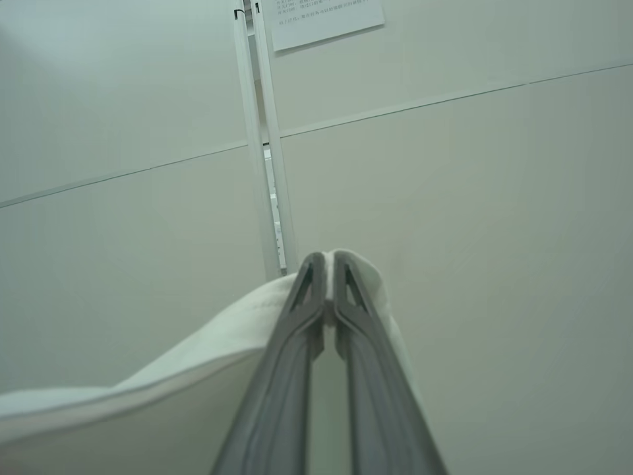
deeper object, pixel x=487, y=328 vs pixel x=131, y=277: Pixel x=131, y=277.
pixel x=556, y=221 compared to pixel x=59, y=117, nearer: Pixel x=556, y=221.
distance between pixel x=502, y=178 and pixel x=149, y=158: 76.0 cm.
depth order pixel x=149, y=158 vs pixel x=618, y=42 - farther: Pixel x=149, y=158.
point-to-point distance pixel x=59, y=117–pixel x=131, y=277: 49.2 cm.
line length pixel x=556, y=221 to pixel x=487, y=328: 22.2 cm.
